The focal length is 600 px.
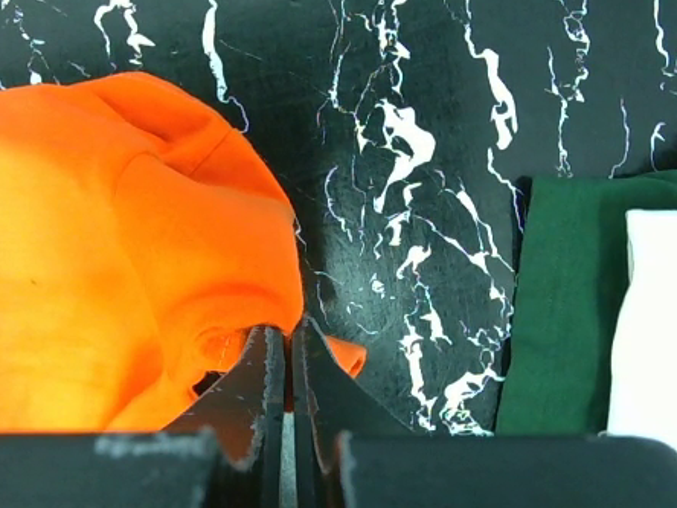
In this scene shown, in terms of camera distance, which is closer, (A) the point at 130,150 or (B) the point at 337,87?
(A) the point at 130,150

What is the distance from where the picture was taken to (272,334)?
127mm

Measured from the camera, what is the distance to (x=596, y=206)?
0.312 meters

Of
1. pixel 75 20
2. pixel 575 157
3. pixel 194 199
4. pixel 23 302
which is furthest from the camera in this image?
pixel 575 157

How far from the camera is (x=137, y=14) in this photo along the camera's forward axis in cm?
29.9

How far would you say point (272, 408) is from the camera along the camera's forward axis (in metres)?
0.090

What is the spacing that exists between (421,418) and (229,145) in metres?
0.184

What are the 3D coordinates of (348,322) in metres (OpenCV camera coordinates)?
(0.005, 0.037, 0.325)

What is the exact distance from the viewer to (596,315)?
32.1 cm

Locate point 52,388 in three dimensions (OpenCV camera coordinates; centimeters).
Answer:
(-13.7, 6.5, 27.7)

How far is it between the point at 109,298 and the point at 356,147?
0.480 ft

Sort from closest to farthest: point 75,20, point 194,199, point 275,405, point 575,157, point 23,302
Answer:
1. point 275,405
2. point 194,199
3. point 23,302
4. point 75,20
5. point 575,157

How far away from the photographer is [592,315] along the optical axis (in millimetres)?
321

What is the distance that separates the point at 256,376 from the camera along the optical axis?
102 mm

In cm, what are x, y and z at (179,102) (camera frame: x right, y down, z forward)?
(-7.1, -6.7, 26.0)

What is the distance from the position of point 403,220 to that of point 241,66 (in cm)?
11.7

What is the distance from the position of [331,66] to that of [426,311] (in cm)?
14.0

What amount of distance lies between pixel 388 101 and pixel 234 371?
0.782 feet

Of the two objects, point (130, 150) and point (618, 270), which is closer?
point (130, 150)

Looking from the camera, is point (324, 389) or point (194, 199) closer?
point (324, 389)

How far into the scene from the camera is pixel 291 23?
30.8cm

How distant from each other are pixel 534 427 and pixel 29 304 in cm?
26.8

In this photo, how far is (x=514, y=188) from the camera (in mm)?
327
